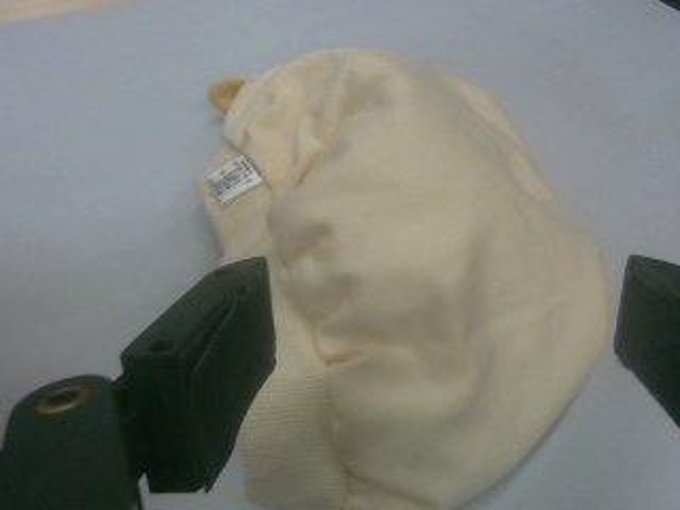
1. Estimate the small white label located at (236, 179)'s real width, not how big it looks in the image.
20 mm
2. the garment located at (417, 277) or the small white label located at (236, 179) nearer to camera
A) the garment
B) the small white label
A
